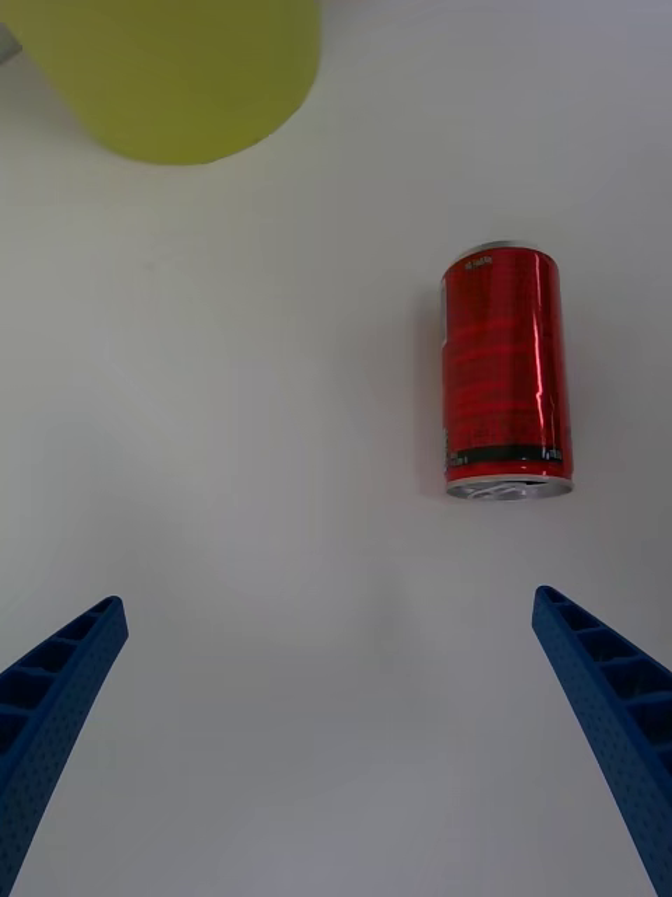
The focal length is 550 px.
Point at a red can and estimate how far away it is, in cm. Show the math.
Pixel: (504, 387)
Endpoints: (500, 242), (510, 497)
Size in pixels = sqrt((510 - 500)**2 + (497 - 242)**2) = 255 px
Physical size ~ 10.9 cm
Depth = focal length * physical size / size in pixels = 550 * 10.9 / 255 = 23.5 cm
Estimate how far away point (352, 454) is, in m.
0.265
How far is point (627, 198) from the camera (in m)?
0.285
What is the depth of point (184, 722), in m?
0.240
